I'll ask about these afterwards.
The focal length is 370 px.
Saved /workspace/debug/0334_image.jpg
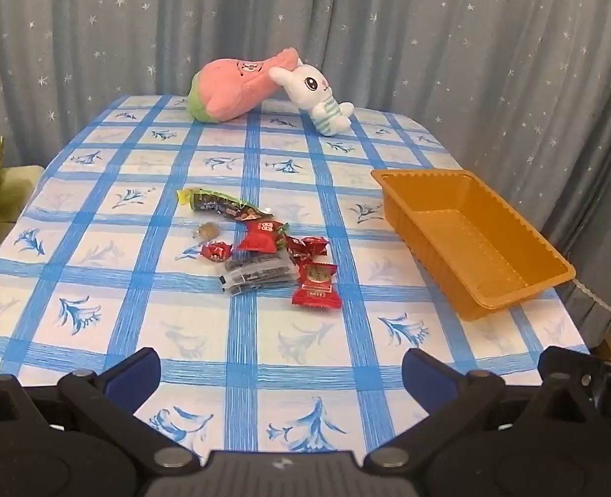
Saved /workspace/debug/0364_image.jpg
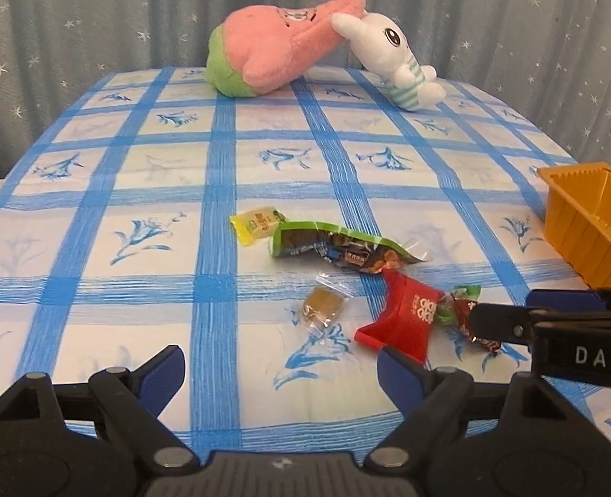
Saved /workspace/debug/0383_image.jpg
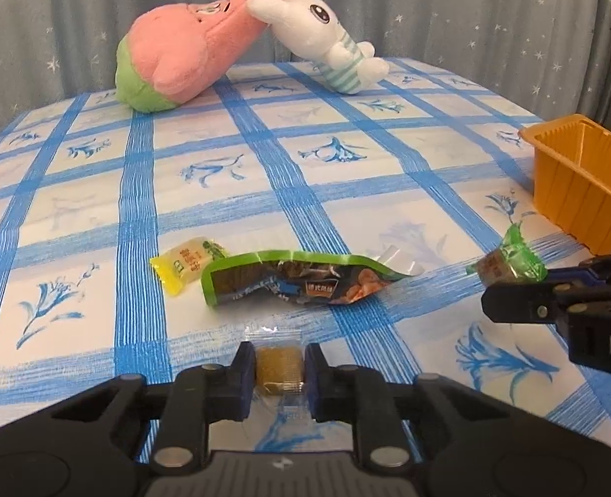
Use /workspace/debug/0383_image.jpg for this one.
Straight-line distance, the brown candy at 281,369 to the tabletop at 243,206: 15.1 centimetres.
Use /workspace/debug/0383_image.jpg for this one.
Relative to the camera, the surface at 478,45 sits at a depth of 75.4 centimetres.
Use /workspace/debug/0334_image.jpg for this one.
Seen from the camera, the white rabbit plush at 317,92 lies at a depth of 68.6 centimetres.
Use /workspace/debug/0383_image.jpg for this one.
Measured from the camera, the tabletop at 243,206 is 26.2 centimetres away.
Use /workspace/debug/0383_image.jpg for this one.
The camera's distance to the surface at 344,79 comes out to 43.7 centimetres.
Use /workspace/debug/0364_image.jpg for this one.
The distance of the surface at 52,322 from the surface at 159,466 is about 20.5 centimetres.
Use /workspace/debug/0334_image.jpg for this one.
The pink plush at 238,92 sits 67.3 centimetres from the camera.
